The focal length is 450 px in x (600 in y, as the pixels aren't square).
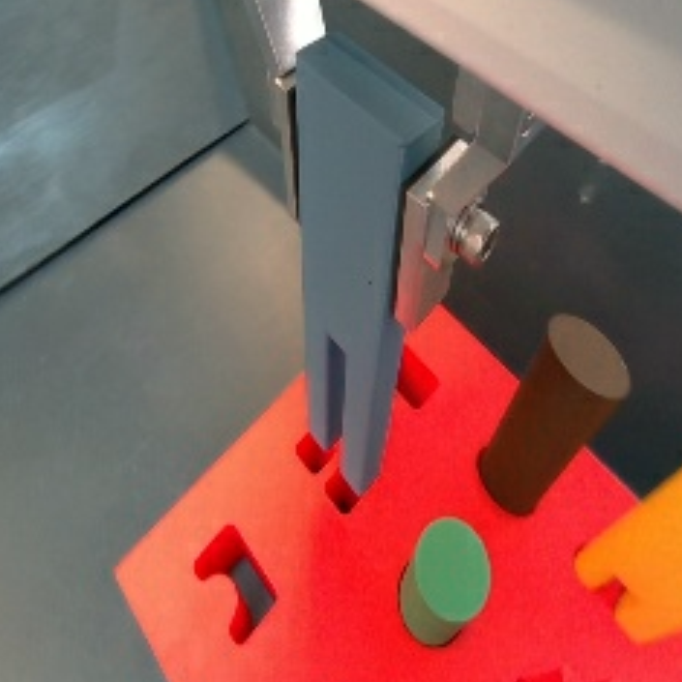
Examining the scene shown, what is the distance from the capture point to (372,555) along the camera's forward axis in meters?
0.243

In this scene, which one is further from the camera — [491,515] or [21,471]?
[21,471]

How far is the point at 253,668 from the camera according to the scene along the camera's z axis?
0.218m

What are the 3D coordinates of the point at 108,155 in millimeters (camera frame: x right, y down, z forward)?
(-210, -126, 406)

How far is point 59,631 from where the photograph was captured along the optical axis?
26.7 centimetres

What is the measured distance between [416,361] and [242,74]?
1.013 feet

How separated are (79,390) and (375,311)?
0.932 ft

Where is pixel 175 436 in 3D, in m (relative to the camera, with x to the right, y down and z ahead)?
(-0.118, 0.051, 0.322)

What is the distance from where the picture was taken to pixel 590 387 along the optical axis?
0.174 m

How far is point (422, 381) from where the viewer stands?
308 millimetres

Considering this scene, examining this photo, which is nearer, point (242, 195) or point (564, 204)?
point (564, 204)

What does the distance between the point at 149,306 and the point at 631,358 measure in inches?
13.95

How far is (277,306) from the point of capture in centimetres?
37.4

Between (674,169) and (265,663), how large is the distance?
0.224 metres

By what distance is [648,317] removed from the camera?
273 mm

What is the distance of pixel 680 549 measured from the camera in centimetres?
18.1

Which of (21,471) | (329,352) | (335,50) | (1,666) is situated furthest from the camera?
(21,471)

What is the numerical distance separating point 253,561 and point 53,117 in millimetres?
335

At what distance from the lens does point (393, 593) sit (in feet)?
0.770

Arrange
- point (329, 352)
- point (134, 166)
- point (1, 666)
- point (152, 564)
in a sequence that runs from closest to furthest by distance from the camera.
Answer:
point (329, 352)
point (152, 564)
point (1, 666)
point (134, 166)

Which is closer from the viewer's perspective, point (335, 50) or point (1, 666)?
point (335, 50)

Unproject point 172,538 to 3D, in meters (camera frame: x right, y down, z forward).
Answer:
(-0.090, 0.080, 0.243)
